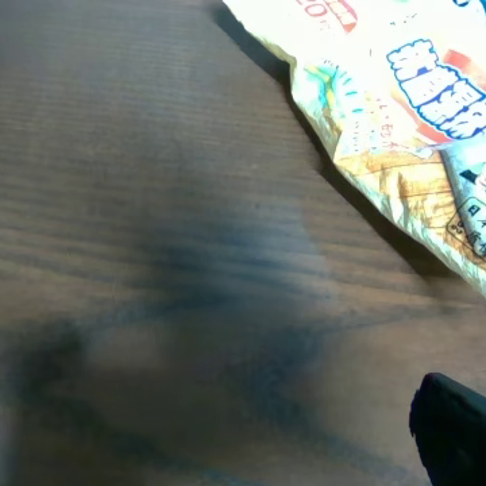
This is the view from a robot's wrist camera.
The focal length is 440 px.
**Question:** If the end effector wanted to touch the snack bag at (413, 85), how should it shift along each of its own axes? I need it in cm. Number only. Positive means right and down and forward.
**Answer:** 9.8, -5.0, 13.9

